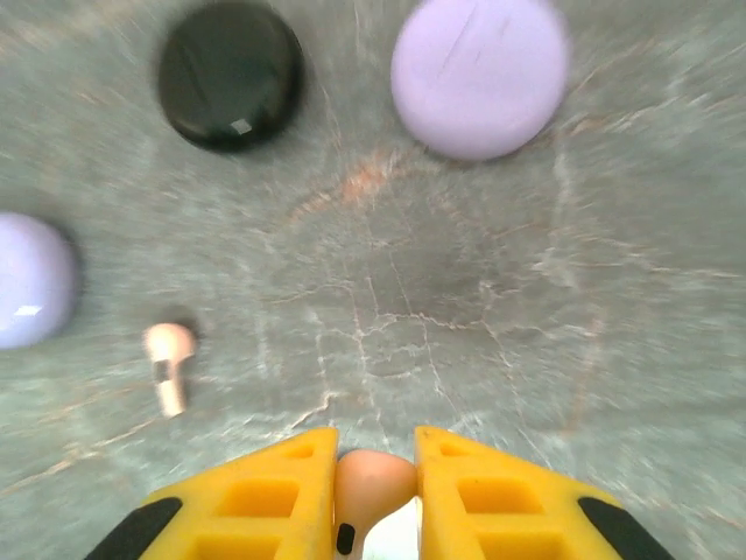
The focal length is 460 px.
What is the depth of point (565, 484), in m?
0.067
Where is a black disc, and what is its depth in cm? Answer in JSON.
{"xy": [231, 74], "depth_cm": 13.7}
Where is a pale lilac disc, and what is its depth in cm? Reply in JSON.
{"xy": [29, 280], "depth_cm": 15.4}
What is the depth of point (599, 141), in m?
0.136
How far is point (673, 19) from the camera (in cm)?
13.2
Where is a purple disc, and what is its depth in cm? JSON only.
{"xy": [481, 76], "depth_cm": 12.3}
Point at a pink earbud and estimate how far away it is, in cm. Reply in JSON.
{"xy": [373, 484], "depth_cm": 8.7}
